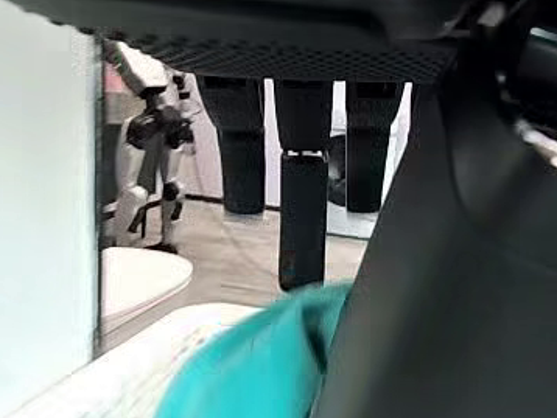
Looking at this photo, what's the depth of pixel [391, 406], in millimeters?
67 mm
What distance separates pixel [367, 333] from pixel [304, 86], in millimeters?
86 mm
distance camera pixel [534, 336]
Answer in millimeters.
53 mm
